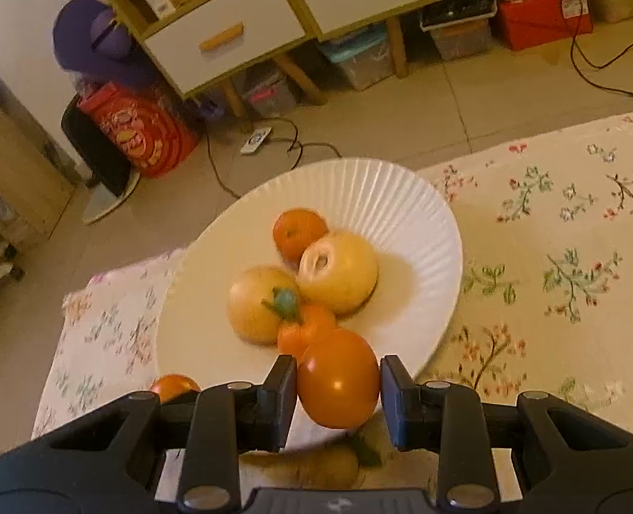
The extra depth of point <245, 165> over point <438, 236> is 0.862 m.
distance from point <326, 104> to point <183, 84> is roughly 0.374 m
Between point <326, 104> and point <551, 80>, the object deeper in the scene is point <326, 104>.
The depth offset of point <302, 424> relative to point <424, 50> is -0.863 m.
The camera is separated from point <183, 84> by 1.048 m.
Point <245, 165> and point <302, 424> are 0.963 m apart.
